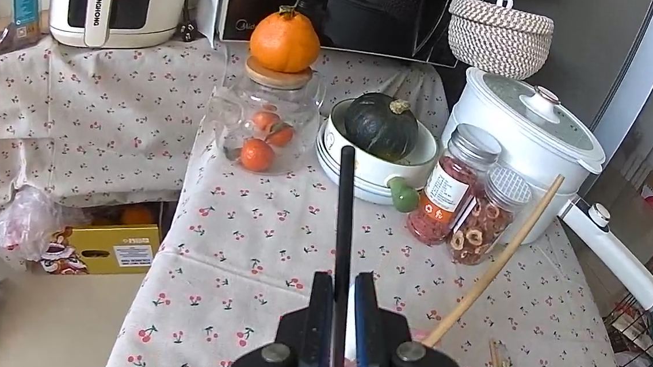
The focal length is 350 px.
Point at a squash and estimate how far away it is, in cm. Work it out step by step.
Location: (381, 124)
Edge pixels: (345, 113), (417, 138)
Size in pixels = √((417 - 345)² + (138 - 113)²) = 76 px
Physical size ≈ 9.7 cm
Depth = focal length × physical size / size in pixels = 350 × 9.7 / 76 = 44.7 cm
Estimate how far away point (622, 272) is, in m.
0.362
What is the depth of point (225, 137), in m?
0.424
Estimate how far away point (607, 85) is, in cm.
51.6
